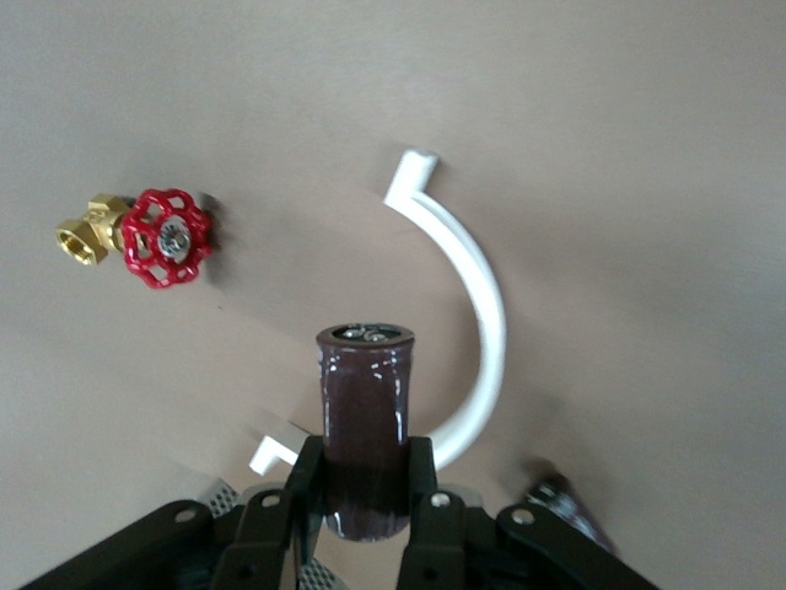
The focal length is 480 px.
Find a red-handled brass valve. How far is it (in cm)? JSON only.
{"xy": [160, 234], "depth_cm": 23.0}
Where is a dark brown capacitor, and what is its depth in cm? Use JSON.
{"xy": [364, 357], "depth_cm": 14.0}
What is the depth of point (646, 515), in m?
0.244
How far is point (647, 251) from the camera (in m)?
0.209
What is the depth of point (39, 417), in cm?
34.4
